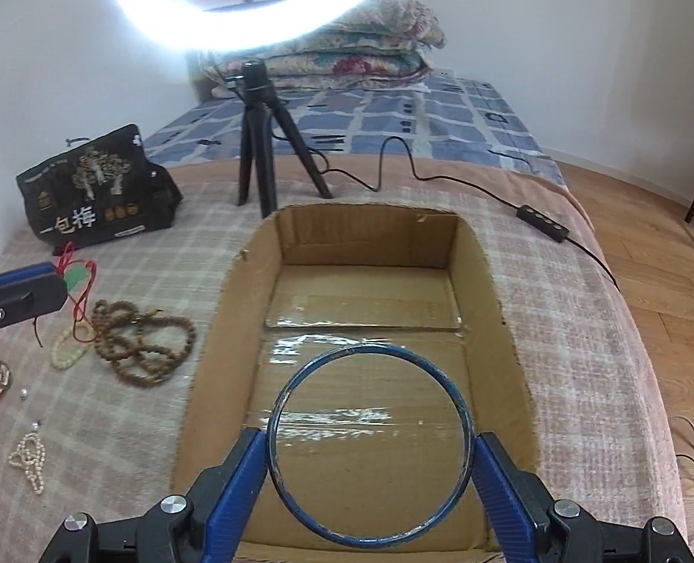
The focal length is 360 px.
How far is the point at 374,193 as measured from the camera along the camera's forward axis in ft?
1.490

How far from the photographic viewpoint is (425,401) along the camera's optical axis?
9.10 inches

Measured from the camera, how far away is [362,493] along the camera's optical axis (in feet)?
0.606

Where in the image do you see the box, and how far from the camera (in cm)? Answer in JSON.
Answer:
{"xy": [481, 306], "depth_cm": 24.1}

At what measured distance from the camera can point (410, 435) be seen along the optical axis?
8.34 inches

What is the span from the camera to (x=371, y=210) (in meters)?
0.306

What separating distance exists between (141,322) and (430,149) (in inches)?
21.17

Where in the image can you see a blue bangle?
(444, 378)

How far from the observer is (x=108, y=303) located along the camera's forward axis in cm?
32.0

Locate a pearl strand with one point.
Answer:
(29, 459)

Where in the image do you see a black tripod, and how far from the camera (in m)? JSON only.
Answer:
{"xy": [260, 137], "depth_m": 0.333}

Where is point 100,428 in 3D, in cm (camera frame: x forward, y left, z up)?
(22.3, 20.1, -10.8)

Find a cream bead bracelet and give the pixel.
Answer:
(63, 351)

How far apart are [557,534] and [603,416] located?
222 mm

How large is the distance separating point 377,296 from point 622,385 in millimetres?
226

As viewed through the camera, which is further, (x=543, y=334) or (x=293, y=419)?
(x=543, y=334)

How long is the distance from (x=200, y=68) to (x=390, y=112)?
675mm

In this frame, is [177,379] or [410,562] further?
[177,379]

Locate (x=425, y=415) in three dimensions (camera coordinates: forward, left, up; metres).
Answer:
(0.223, -0.051, -0.088)

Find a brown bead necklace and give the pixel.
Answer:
(146,343)

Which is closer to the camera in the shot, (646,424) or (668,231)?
(646,424)

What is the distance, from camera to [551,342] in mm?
265

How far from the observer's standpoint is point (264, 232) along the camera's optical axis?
295mm
